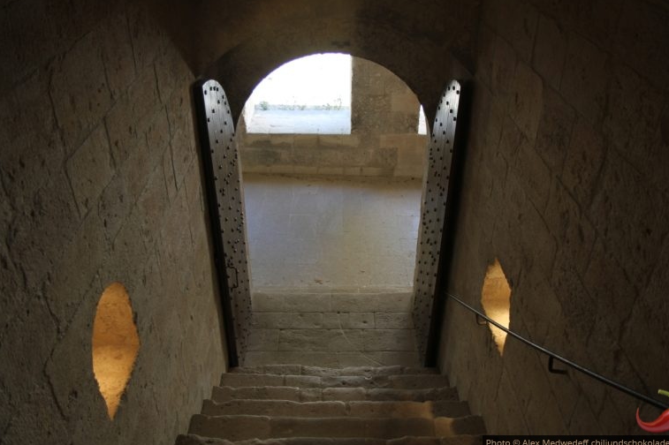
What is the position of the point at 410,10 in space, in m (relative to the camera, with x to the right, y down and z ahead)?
(0.54, -1.51, 3.95)

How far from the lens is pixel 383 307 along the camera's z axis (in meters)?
6.20

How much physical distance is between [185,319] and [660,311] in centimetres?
278

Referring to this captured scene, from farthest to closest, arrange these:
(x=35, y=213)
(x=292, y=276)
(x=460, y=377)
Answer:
(x=292, y=276), (x=460, y=377), (x=35, y=213)

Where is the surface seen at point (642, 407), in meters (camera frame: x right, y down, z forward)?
(1.01, 0.61, 1.83)

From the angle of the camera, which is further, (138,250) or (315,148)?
(315,148)

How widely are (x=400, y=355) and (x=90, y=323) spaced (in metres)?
3.83

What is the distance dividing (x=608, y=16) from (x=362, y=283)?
204 inches

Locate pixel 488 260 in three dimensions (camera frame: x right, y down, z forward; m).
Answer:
(1.00, 0.25, 3.60)

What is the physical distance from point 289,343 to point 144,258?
3.15 meters

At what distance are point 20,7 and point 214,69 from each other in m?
2.80

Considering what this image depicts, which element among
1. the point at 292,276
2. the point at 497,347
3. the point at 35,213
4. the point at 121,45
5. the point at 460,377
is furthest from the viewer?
the point at 292,276

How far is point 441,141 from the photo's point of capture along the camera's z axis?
458 centimetres

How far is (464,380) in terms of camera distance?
4.22 m

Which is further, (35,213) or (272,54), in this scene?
(272,54)

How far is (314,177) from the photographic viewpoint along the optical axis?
31.3 ft

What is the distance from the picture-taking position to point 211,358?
14.6 feet

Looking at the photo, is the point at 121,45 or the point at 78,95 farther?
the point at 121,45

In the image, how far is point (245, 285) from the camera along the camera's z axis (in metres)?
5.58

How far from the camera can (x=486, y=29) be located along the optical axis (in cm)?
360

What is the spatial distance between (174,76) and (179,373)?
185cm

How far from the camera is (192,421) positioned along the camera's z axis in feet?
12.5

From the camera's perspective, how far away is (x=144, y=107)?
2854mm
